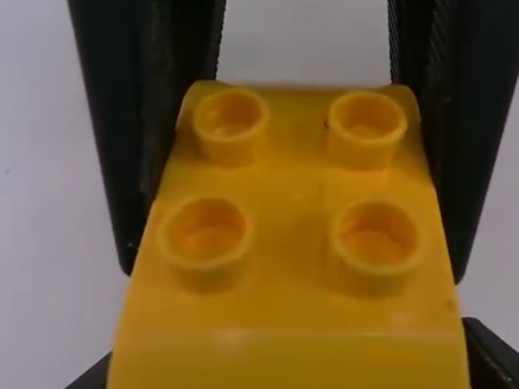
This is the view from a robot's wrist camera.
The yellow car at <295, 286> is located 53 mm from the end effector's fingertips.
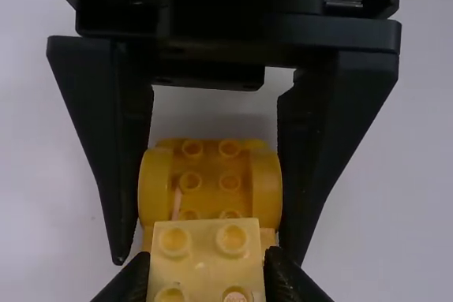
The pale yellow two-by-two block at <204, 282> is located 6 mm from the end effector's fingertips.
